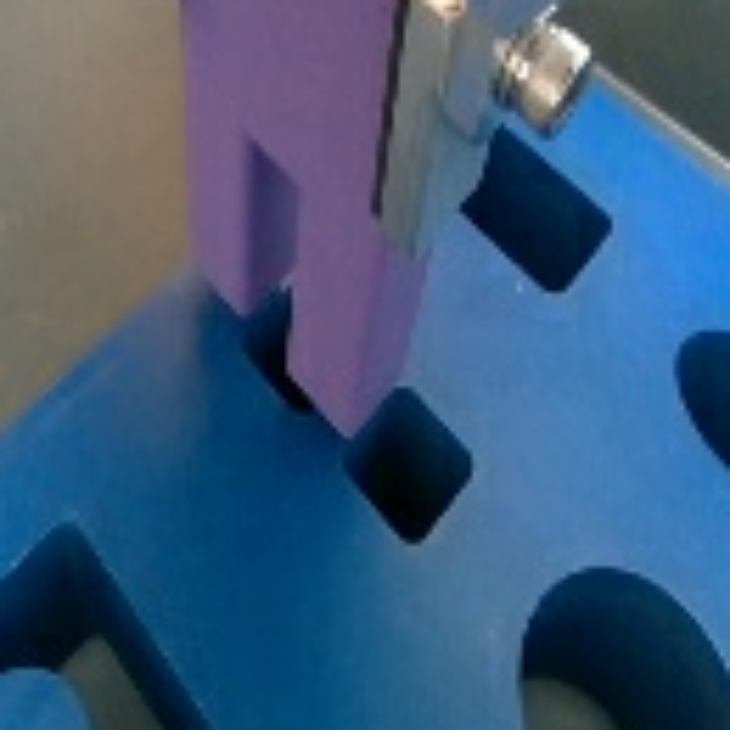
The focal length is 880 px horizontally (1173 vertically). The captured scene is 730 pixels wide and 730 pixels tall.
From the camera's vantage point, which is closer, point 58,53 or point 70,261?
point 70,261

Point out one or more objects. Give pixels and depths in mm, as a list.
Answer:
- blue board (306, 665): 180 mm

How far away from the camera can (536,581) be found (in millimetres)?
194

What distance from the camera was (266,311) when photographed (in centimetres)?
21.4

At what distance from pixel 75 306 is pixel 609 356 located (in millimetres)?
156

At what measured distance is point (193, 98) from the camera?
16.7 centimetres

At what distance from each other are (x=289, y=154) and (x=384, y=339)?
37 mm

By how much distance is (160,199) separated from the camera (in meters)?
0.288

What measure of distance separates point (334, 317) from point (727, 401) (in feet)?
0.397

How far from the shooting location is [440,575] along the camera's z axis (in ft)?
0.628

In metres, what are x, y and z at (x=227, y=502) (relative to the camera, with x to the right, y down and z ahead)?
(-0.030, 0.022, 0.192)

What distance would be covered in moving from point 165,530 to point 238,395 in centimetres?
3.0

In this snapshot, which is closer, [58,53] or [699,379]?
[699,379]

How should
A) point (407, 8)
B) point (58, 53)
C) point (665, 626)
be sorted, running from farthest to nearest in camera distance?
1. point (58, 53)
2. point (665, 626)
3. point (407, 8)

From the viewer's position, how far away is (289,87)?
0.143 m

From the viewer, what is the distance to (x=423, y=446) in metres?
0.215

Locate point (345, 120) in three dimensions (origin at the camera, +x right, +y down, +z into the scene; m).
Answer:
(-0.003, -0.029, 0.137)

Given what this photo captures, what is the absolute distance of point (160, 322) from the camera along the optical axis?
20.9cm
